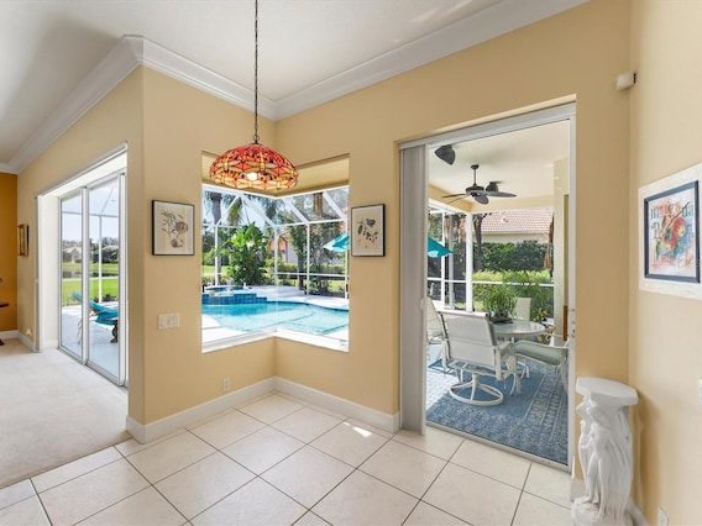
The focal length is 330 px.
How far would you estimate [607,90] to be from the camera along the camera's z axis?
187cm

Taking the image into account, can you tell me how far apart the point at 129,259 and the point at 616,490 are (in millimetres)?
3475

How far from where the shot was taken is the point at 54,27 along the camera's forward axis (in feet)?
7.40

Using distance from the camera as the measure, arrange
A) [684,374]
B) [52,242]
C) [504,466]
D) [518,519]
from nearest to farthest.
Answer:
[684,374] → [518,519] → [504,466] → [52,242]

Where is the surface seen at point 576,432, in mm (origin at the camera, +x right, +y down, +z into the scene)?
(1395, 1053, 2050)

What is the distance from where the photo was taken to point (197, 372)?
285 cm

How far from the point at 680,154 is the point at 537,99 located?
2.99 ft

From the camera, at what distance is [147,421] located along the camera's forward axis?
2507 millimetres

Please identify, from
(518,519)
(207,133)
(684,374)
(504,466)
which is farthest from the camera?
(207,133)

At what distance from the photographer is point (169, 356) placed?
8.73 ft

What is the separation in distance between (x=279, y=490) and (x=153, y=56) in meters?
3.26

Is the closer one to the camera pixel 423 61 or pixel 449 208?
pixel 423 61

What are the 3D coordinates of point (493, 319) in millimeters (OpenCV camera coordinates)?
(1532, 606, 3540)

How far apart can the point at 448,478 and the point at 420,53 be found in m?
3.06

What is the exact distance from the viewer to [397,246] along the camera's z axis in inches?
108

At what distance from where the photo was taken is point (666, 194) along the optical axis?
4.93 feet

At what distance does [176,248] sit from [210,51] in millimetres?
1616

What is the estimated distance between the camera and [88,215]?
14.2 feet

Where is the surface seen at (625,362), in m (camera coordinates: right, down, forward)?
(1.53, 0.55, 1.85)

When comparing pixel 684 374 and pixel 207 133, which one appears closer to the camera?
pixel 684 374

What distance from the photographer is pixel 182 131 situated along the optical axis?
2743 millimetres

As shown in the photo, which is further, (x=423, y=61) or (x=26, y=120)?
(x=26, y=120)

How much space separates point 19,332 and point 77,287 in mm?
2355
